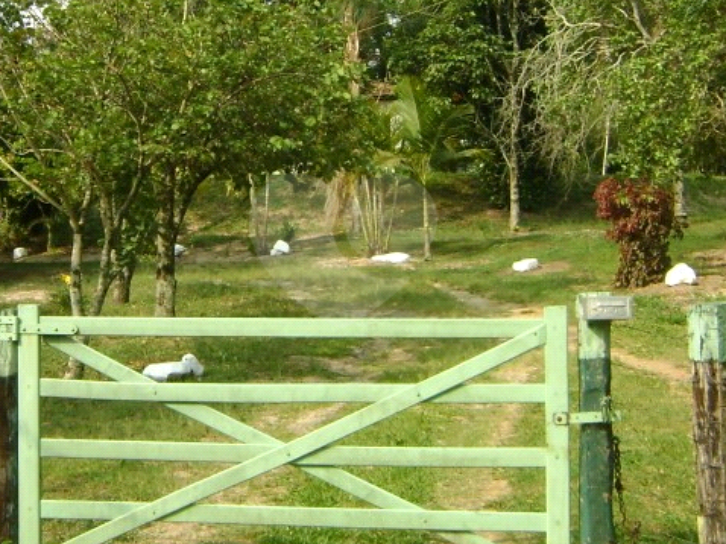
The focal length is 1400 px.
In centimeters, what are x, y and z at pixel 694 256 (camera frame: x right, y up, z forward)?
(615, 30, 2610)

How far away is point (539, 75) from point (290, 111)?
1450 cm

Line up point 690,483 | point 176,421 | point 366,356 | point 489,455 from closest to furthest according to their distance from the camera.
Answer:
point 489,455, point 690,483, point 176,421, point 366,356

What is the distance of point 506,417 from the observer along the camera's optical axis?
12023mm

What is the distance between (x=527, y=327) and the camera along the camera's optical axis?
650 cm

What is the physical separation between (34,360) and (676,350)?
1065 cm

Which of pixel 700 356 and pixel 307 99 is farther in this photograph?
pixel 307 99

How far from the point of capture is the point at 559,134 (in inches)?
1175

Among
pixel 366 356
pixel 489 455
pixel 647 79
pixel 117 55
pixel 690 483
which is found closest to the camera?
pixel 489 455

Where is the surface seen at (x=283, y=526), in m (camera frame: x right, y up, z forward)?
(-0.40, -1.27, 7.03)

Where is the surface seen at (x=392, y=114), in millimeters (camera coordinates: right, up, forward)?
(574, 3061, 27280)

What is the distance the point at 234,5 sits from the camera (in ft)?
48.3

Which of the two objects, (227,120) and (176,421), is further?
(227,120)

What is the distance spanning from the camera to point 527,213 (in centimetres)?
3726

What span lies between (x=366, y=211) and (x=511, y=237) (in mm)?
4373

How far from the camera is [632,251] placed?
22013mm

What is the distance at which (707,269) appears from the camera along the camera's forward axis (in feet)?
77.8

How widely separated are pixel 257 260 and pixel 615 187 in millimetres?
10953

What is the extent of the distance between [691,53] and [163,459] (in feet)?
49.7

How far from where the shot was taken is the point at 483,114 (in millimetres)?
36740

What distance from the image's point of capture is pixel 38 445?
6.63m

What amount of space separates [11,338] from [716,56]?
15.4 meters

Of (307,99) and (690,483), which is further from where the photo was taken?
(307,99)
